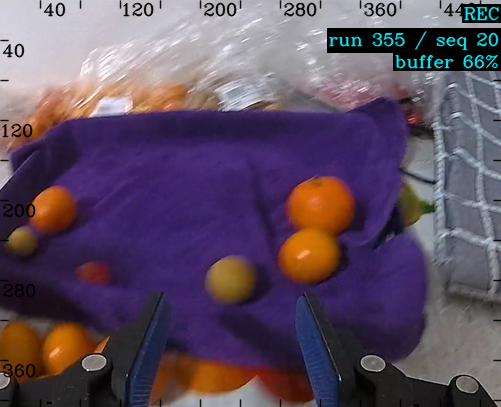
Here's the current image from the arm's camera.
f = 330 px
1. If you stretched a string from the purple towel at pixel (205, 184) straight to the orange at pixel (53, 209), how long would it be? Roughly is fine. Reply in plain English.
128 millimeters or so.
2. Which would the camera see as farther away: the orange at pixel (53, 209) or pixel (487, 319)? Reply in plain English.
That's the orange at pixel (53, 209).
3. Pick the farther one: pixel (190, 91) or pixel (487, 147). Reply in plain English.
Pixel (190, 91) is further away.
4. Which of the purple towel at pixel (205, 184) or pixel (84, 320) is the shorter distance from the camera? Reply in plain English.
Pixel (84, 320) is nearer the lens.
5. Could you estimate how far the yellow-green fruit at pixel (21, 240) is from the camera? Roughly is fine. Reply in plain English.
213 millimeters or so.
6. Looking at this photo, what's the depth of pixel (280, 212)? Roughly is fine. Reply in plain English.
It's roughly 241 millimeters from the lens.
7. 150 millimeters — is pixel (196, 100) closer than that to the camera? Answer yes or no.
no
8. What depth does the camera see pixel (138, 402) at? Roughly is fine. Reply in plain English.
Estimated at 67 millimeters.
